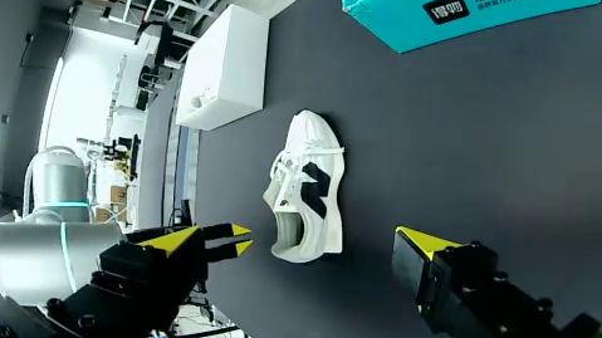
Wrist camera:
- When you look at this picture and think about how far things are from the camera, which would you say is nearer, the white shoebox at (x=224, y=72) or the shoe at (x=308, y=171)?
A: the white shoebox
B: the shoe
- B: the shoe
- Could you tell me whether the shoe at (x=308, y=171) would fit into a gap 280 millimeters wide?
A: Yes
B: No
- A: Yes
